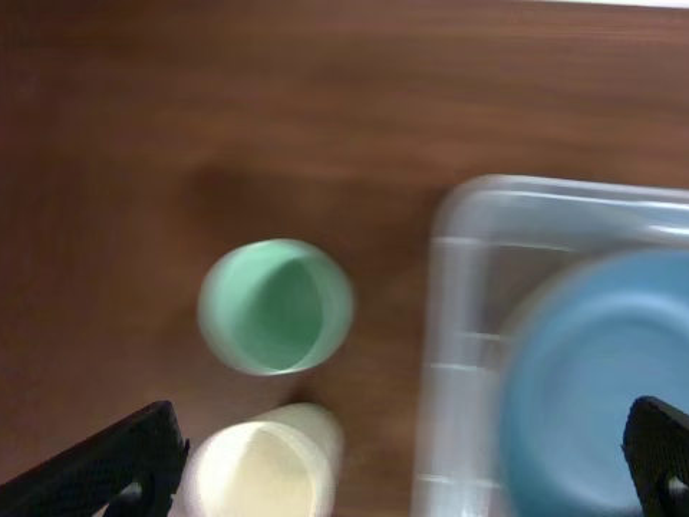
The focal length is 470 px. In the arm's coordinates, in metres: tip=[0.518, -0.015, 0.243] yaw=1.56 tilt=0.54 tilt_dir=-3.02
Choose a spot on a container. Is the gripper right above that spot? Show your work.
Container: at (511, 257)
Where the gripper would land: (433, 333)
Offset right in the image ≈ 0.055 m
Offset up in the image ≈ 0.056 m
Image right, in the arm's axes = (cos(yaw), sin(yaw)) = (cos(1.56), sin(1.56)) = (0.011, 1.000)
Image up, in the arm's axes = (-sin(yaw), cos(yaw)) = (-1.000, 0.011)
Move = offset right · image right + offset up · image up = 0.055 · (0.011, 1.000) + 0.056 · (-1.000, 0.011) = (-0.055, 0.056) m
Goal = tip + move = (0.518, -0.015) + (-0.055, 0.056) = (0.463, 0.041) m
Length of the move = √((-0.055)² + 0.056²) = 0.078 m
Lined up (within 0.02 m)? 0.078 ≥ 0.02, so no
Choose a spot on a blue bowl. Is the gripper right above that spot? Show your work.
Blue bowl: at (668, 325)
Where the gripper would land: (433, 333)
Offset right in the image ≈ 0.153 m
Offset up in the image ≈ 0.011 m
Image right, in the arm's axes = (cos(yaw), sin(yaw)) = (cos(1.56), sin(1.56)) = (0.011, 1.000)
Image up, in the arm's axes = (-sin(yaw), cos(yaw)) = (-1.000, 0.011)
Move = offset right · image right + offset up · image up = 0.153 · (0.011, 1.000) + 0.011 · (-1.000, 0.011) = (-0.009, 0.153) m
Goal = tip + move = (0.518, -0.015) + (-0.009, 0.153) = (0.509, 0.138) m
Length of the move = √((-0.009)² + 0.153²) = 0.153 m
Lined up (within 0.02 m)? 0.153 ≥ 0.02, so no
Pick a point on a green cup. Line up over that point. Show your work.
Green cup: at (274, 309)
Where the gripper would land: (433, 333)
Offset right in the image ≈ -0.118 m
Offset up in the image ≈ 0.016 m
Image right, in the arm's axes = (cos(yaw), sin(yaw)) = (cos(1.56), sin(1.56)) = (0.011, 1.000)
Image up, in the arm's axes = (-sin(yaw), cos(yaw)) = (-1.000, 0.011)
Move = offset right · image right + offset up · image up = -0.118 · (0.011, 1.000) + 0.016 · (-1.000, 0.011) = (-0.017, -0.118) m
Goal = tip + move = (0.518, -0.015) + (-0.017, -0.118) = (0.501, -0.133) m
Length of the move = √((-0.017)² + (-0.118)²) = 0.119 m
Lined up to begin with (within 0.02 m)? 0.119 ≥ 0.02, so no
